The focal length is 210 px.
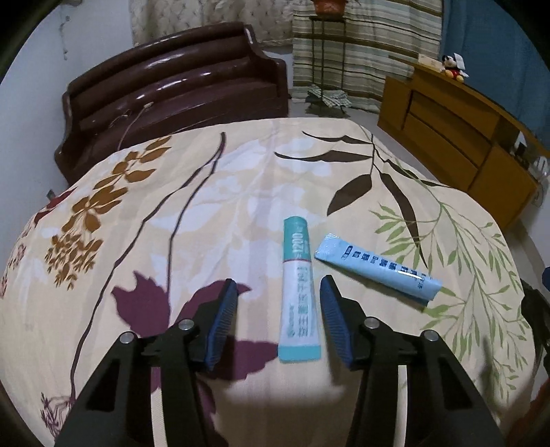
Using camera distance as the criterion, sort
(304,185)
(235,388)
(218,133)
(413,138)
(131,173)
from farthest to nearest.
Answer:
(413,138) > (218,133) > (131,173) > (304,185) > (235,388)

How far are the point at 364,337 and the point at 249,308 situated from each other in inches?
2.82

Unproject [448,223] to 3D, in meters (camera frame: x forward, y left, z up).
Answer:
(0.153, -0.161, 0.007)

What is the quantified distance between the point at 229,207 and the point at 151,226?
0.073m

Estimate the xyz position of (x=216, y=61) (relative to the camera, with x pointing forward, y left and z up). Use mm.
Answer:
(1405, 564, 1552)

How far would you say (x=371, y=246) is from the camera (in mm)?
143

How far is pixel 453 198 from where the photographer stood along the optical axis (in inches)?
6.91

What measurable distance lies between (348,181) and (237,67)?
1919 millimetres

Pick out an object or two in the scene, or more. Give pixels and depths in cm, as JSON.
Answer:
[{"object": "floral tabletop", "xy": [193, 206], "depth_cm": 17.6}, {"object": "teal-and-white sachet", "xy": [298, 292], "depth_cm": 11.8}, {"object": "light-blue sachet", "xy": [378, 268], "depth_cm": 11.9}]

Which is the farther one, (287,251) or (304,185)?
(304,185)

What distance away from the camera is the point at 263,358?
101 mm

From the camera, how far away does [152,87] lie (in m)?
1.231

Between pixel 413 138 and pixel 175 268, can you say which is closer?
pixel 175 268

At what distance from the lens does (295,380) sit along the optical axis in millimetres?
92

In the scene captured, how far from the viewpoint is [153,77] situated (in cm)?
120.4

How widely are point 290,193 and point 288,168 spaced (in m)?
0.049

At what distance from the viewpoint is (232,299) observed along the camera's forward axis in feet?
0.364

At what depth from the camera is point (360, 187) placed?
192mm
